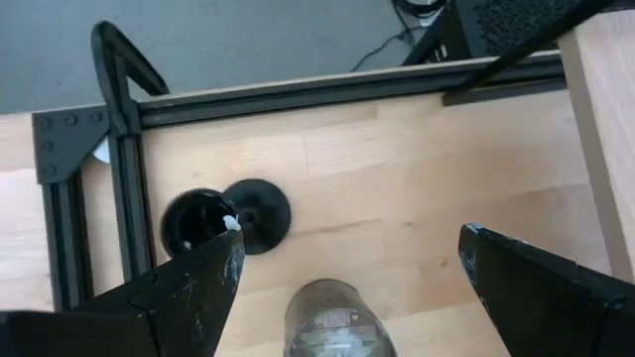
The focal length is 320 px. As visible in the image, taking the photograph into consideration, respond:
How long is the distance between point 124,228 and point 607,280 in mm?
290

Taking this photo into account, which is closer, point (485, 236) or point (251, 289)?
point (485, 236)

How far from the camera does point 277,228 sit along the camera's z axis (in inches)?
11.34

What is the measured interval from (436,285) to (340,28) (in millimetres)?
1168

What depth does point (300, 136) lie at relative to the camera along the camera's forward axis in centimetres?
30.2

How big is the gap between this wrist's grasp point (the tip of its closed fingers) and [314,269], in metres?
0.193

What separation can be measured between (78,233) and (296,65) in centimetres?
107.3

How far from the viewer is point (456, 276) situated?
30.4 centimetres

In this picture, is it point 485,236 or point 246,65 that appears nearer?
point 485,236

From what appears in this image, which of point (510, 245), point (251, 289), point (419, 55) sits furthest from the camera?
point (419, 55)

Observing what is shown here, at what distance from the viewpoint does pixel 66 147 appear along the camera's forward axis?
0.852 feet

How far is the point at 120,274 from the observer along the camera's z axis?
27.2 cm

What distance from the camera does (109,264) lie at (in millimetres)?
271

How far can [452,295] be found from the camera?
11.91 inches

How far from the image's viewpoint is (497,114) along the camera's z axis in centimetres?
32.3

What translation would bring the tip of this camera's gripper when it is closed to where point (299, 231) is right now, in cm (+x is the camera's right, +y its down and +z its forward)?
(-2.9, 2.6, 18.4)

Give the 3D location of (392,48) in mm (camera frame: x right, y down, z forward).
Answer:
(283, -523, 1251)

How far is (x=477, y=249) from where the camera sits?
97mm

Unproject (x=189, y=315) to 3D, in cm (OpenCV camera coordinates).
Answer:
(-3.0, 3.0, 7.2)

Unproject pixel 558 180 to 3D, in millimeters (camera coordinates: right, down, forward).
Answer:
(241, -1, 322)

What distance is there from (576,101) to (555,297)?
0.540 feet

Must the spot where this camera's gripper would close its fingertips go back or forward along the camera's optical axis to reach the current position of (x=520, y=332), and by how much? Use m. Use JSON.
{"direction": "back", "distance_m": 0.030}

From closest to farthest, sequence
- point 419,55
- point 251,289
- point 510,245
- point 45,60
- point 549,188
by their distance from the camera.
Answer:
point 510,245, point 251,289, point 549,188, point 419,55, point 45,60

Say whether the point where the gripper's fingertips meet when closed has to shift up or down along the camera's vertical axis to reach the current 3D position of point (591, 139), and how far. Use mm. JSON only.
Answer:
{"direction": "up", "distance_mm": 43}

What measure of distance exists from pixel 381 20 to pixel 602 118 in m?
1.245

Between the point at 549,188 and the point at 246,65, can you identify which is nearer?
the point at 549,188

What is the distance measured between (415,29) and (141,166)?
1.267m
